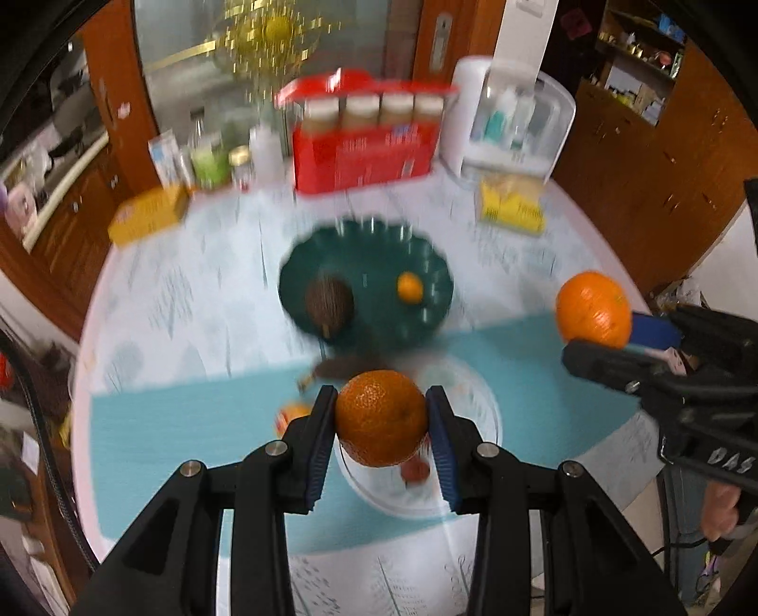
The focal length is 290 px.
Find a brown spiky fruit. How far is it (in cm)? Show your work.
Pixel: (329, 301)
Edge pixels: (315, 277), (344, 329)
Size in pixels = √((344 - 315)² + (329 - 277)²) = 60 px
True size ≈ 7.1 cm
Distance from the camera = focal length × true size / size in pixels = 290 × 7.1 / 60 = 34.3 cm
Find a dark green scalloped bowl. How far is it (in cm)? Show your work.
Pixel: (429, 266)
Edge pixels: (279, 271), (452, 300)
Size in pixels = √((452 - 279)² + (300 - 271)²) = 175 px
True size ≈ 24.3 cm
Distance from the camera = focal length × true size / size in pixels = 290 × 24.3 / 175 = 40.3 cm
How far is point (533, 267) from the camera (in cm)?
47.2
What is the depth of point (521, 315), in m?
0.417
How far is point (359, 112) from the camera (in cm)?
38.1
